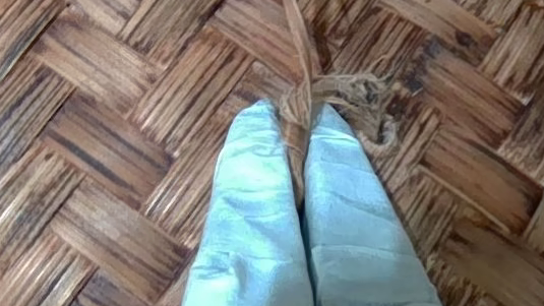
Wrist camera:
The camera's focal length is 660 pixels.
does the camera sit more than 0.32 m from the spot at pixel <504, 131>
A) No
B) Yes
A) No
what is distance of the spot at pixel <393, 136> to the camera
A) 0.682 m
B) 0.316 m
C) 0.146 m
C) 0.146 m
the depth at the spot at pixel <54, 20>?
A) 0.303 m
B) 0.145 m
B) 0.145 m
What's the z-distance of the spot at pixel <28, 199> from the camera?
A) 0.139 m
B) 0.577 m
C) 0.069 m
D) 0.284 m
A) 0.139 m
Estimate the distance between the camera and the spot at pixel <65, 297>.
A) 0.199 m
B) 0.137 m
B) 0.137 m
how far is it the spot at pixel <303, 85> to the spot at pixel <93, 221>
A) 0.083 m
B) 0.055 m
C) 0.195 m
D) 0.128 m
B) 0.055 m
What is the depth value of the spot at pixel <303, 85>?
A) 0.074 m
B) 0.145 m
B) 0.145 m
